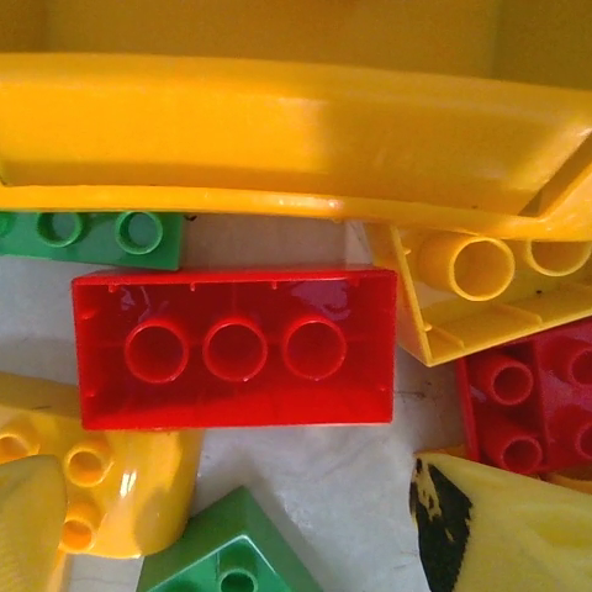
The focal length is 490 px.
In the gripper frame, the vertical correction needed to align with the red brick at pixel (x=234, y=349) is 0.7in up.
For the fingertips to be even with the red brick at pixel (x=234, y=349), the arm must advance 0.7in.
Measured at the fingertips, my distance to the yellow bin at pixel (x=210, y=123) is 2.5in.
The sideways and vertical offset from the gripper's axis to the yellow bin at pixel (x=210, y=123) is 0.2in left and 2.5in up.
